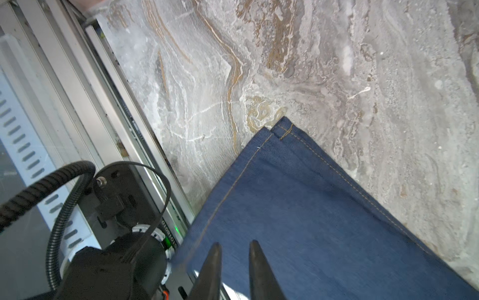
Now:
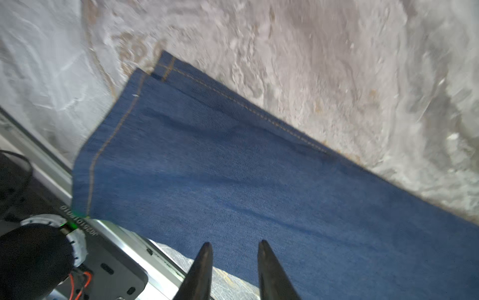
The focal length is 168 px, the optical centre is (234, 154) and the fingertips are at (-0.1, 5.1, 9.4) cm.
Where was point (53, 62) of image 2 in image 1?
[196, 105]
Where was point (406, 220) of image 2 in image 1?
out of view
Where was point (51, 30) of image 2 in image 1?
[203, 82]
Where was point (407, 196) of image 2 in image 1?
out of view
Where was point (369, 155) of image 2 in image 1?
[447, 248]
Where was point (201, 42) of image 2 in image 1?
[315, 116]
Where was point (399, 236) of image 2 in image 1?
out of view
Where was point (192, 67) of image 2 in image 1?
[306, 135]
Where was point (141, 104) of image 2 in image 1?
[260, 155]
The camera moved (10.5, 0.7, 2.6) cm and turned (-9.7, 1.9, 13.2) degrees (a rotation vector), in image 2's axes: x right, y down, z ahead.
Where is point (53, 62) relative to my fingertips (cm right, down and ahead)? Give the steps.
Match in image 1: (196, 105)
Lens distortion: small
Without the rotation = (196, 105) rotated by (9.7, -1.9, -13.2) degrees = (173, 84)
Parallax in x = 173 - 53 = 120 px
Pixels from centre = 173 - 234 = -61 px
Depth = (focal length * move right - pixels from centre * move ahead) / parallax = (168 * 10.5 - (-61) * 2.6) / 120 = (1764 - (-158.6)) / 120 = 1922.6 / 120 = 16.0 cm
Right of the camera ≈ -17.3 cm
Down from the camera ≈ -8.2 cm
Offset = (right, down, depth) - fingertips = (-17.3, -8.2, 16.0) - (-0.1, 5.1, 9.4) = (-17.2, -13.3, 6.6) cm
Between the fingers? no
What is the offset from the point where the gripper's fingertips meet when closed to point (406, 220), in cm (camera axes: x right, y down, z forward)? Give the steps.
Match in image 1: out of view, so can't triangulate
Depth ≈ 19.0 cm
Right of the camera ≈ 19.5 cm
Down from the camera ≈ 6.9 cm
Offset = (right, down, depth) - fingertips = (19.5, 6.9, 19.0) - (-0.1, 5.1, 9.4) = (19.6, 1.8, 9.6) cm
Between the fingers? no
